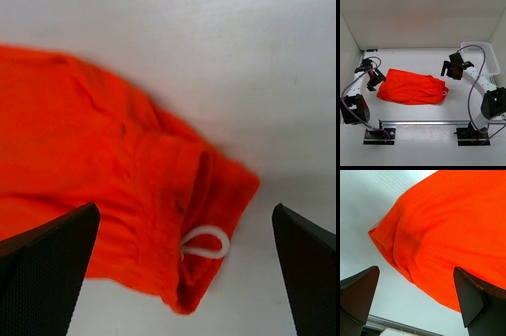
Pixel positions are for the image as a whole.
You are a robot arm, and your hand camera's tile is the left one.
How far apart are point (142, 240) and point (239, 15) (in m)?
0.21

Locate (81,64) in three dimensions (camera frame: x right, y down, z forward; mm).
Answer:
(-74, -89, 265)

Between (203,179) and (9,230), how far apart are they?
0.25 metres

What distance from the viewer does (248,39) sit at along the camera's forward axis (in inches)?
8.79

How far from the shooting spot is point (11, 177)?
0.33 meters

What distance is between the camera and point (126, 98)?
0.26m

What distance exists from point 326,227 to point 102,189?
212mm

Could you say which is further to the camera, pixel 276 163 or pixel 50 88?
pixel 50 88

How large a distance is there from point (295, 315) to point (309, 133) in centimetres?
16.0

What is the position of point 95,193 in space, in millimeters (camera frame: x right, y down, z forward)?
(-72, 26, 300)

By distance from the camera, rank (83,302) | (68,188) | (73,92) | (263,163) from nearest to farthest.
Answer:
(263,163)
(73,92)
(68,188)
(83,302)

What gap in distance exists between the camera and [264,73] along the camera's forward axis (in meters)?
0.23

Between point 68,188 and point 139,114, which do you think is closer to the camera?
point 139,114

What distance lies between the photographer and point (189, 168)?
232 millimetres

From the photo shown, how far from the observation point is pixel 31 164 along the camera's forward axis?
31.4cm

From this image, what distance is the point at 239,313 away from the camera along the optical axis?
308 millimetres

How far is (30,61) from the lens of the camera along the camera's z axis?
28.2cm
